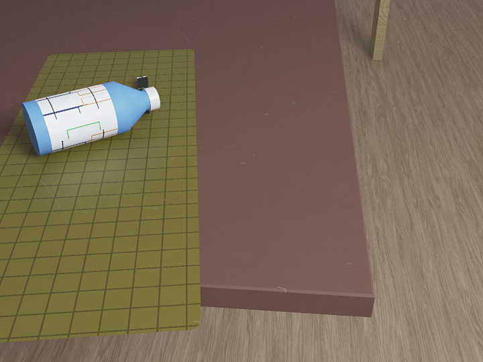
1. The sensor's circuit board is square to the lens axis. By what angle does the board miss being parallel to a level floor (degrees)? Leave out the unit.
55
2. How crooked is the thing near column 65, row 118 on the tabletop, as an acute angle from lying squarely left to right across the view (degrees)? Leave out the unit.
31
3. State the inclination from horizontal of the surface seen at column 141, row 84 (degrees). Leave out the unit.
0
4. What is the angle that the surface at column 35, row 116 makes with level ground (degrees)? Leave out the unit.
38
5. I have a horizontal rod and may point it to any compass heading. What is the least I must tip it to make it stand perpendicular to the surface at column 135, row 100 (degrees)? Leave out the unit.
30
